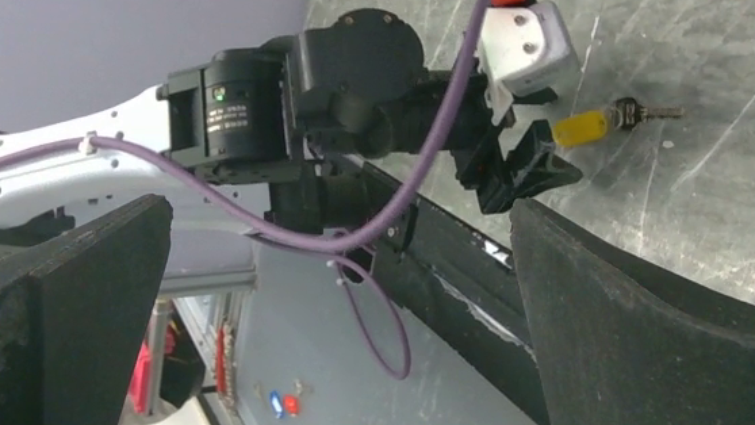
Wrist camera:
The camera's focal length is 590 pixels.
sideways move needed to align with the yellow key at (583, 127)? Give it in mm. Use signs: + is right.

175

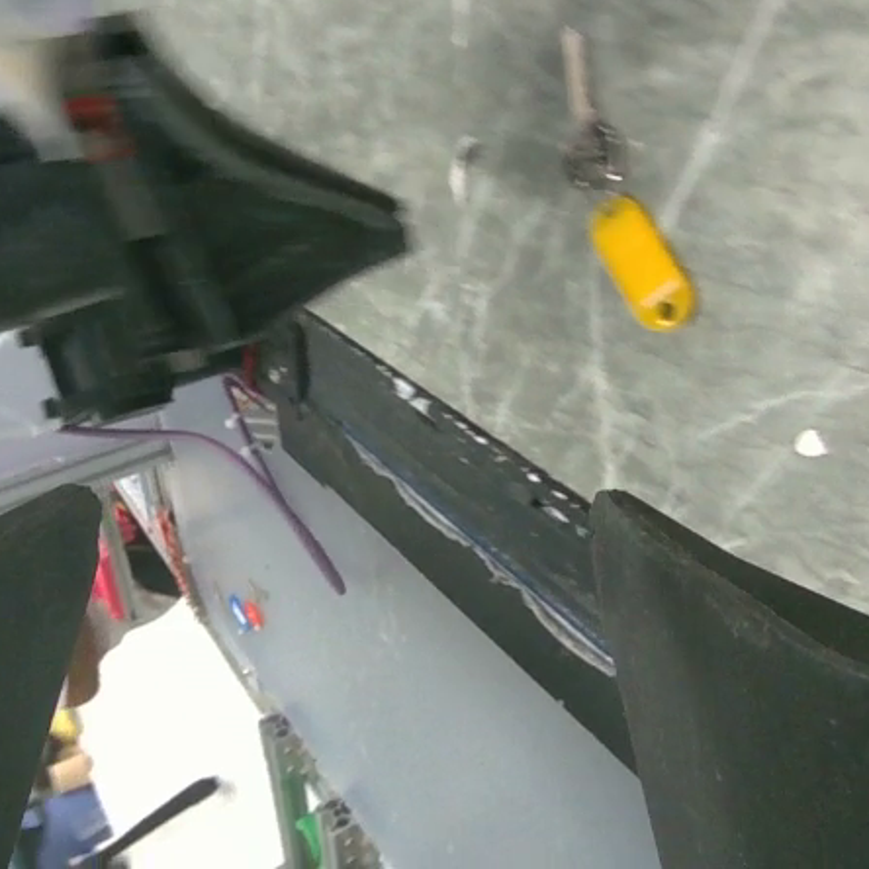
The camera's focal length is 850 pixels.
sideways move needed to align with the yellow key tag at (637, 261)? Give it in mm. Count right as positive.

93

